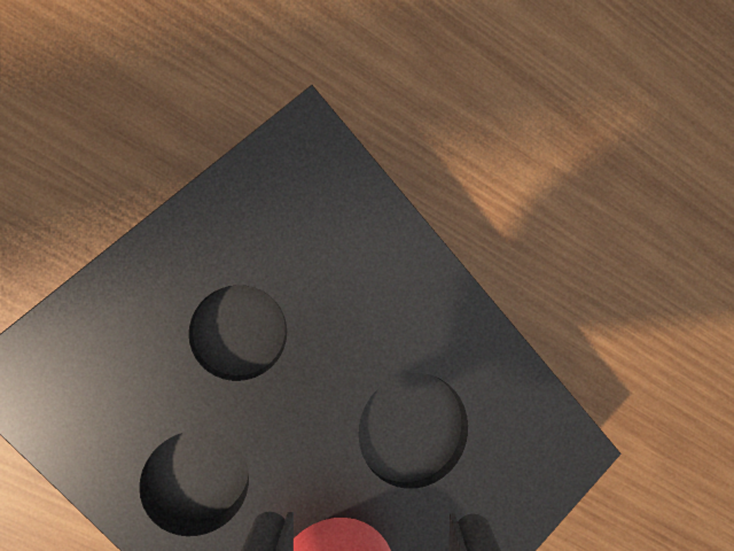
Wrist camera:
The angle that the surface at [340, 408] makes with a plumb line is 90 deg.
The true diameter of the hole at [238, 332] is 3 centimeters.
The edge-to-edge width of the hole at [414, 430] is 4 centimeters.
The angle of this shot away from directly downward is 12 deg.
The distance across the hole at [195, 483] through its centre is 4 centimeters.
